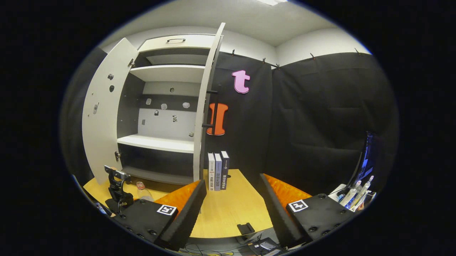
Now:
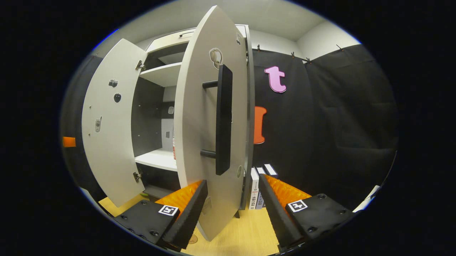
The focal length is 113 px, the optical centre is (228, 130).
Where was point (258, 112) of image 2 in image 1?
[220, 108]
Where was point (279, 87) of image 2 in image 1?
[242, 89]
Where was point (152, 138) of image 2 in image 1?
[131, 124]
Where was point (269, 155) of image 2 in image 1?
[227, 145]
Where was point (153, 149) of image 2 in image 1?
[130, 134]
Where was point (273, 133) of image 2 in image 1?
[232, 127]
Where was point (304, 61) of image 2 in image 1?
[273, 67]
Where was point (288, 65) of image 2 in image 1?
[255, 70]
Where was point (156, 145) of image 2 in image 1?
[134, 131]
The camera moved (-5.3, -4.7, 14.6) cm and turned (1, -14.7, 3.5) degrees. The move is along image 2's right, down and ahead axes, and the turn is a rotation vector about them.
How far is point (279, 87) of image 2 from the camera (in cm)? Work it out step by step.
Same point in image 1: (242, 89)
Lens distortion: too large to triangulate
Depth by eye ≈ 74.6 cm
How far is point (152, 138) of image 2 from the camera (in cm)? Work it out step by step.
Same point in image 1: (131, 124)
Lens distortion: too large to triangulate
Depth by eye ≈ 49.6 cm
